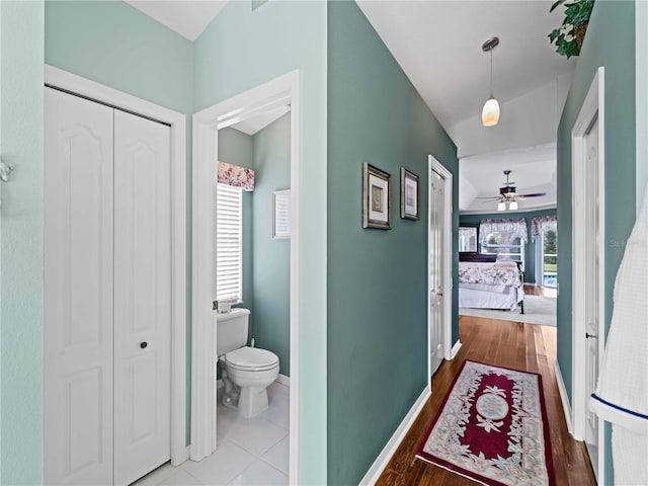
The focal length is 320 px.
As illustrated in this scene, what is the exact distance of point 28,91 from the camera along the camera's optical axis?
0.89 m

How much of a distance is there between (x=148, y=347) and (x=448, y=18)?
2.70 m

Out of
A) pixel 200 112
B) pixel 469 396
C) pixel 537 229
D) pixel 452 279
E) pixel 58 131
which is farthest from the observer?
pixel 537 229

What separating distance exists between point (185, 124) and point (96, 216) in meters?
0.76

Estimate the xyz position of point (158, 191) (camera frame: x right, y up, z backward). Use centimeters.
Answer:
(-98, 30, -189)

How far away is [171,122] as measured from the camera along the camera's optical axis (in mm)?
1931

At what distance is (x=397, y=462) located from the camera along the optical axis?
2.00 metres

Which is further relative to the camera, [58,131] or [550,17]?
[550,17]

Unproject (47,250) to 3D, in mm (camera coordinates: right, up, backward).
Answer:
(-1269, -35, -1471)

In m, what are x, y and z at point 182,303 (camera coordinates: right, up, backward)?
(-0.87, -0.37, -1.98)

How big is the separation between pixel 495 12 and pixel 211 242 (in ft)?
7.66

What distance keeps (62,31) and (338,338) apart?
1.92 m

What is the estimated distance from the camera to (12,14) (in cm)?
85

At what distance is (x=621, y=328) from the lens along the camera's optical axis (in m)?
0.72

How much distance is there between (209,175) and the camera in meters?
2.03

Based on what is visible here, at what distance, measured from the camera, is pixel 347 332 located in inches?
63.7

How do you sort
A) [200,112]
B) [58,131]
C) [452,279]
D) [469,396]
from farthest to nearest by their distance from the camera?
[452,279], [469,396], [200,112], [58,131]

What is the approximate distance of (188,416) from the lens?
2.04m

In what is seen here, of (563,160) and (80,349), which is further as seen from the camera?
(563,160)

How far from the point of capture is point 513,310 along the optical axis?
21.0 ft

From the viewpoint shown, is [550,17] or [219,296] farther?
[219,296]

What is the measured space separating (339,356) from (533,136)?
3.41 meters

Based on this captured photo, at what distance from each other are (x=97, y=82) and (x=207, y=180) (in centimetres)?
71
